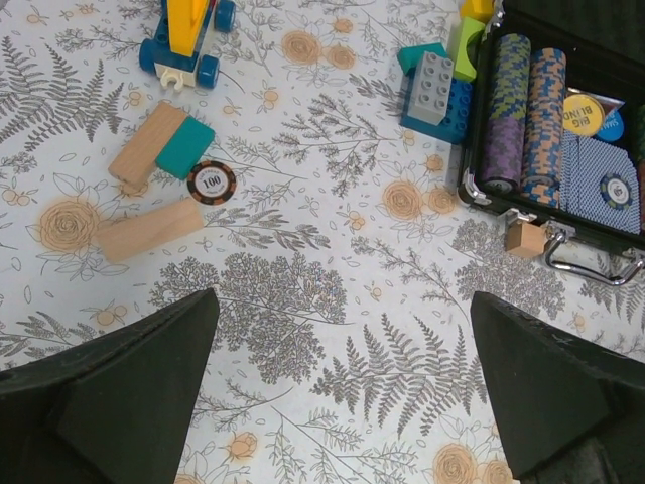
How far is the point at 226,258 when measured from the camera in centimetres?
35.9

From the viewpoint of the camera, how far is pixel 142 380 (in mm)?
98

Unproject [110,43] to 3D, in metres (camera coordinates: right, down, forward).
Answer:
(-0.185, -0.174, 0.391)

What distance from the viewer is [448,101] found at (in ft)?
1.40

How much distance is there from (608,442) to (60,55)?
17.80 inches

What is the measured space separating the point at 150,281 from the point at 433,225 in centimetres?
25.1

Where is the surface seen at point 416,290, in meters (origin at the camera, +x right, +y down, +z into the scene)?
(0.085, 0.044, 0.384)

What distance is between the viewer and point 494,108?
16.19 inches

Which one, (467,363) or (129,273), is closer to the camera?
(129,273)

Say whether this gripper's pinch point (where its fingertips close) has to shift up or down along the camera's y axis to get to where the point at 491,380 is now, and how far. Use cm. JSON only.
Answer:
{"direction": "down", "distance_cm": 2.1}

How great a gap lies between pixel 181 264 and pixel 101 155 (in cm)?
11.2

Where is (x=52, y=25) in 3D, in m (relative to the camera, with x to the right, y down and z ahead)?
(-0.230, -0.185, 0.385)

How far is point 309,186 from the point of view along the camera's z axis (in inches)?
15.40

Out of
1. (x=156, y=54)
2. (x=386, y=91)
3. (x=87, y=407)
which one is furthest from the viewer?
(x=386, y=91)

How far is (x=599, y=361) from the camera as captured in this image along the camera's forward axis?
8.4cm

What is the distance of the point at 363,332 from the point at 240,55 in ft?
0.92

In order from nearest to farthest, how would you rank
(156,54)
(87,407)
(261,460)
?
(87,407)
(261,460)
(156,54)

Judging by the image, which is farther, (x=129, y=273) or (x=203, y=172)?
(x=203, y=172)

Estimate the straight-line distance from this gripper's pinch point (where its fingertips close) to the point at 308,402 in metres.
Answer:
0.22

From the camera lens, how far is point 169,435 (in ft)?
0.37

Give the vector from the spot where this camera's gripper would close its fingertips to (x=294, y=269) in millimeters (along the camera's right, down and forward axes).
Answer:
(-30, 3, 219)

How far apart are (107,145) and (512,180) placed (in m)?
0.35

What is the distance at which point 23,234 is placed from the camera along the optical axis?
0.33m

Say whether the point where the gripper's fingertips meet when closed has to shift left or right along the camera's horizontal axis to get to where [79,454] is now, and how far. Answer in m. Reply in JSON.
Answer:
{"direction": "left", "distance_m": 0.049}

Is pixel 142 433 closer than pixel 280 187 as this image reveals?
Yes

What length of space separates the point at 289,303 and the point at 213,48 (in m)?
0.25

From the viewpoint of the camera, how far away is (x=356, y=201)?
0.40m
